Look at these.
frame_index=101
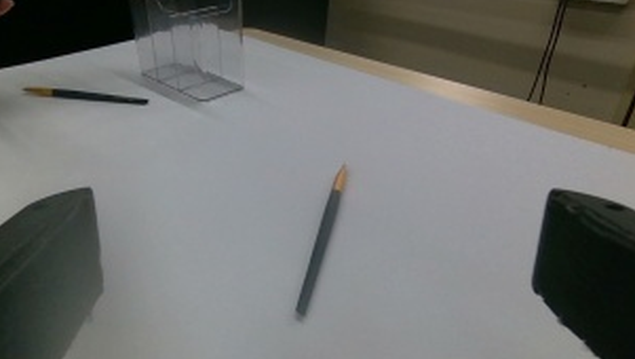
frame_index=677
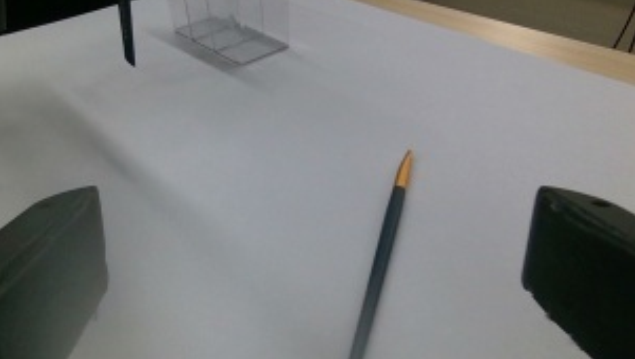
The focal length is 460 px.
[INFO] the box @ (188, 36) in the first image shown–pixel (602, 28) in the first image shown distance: 50.3 in
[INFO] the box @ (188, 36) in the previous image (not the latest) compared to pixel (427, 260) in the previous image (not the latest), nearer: Pixel (427, 260) in the previous image (not the latest)
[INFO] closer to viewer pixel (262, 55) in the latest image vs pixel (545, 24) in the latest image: Pixel (262, 55) in the latest image
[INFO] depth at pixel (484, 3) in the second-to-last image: 56.5 in
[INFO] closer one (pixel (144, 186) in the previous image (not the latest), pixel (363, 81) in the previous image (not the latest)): Pixel (144, 186) in the previous image (not the latest)
